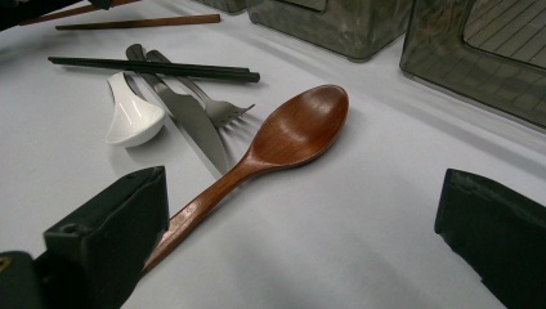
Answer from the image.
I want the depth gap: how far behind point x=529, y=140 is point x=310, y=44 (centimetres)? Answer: That's about 9.8 cm.
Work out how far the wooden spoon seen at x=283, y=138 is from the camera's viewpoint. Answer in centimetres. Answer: It's 16.2 cm away.
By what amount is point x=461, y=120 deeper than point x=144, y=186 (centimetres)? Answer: Point x=461, y=120 is 9.0 cm farther back.
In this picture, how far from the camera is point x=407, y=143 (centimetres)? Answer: Looks like 15.8 cm.
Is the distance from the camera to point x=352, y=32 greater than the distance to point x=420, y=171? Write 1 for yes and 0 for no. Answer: 1
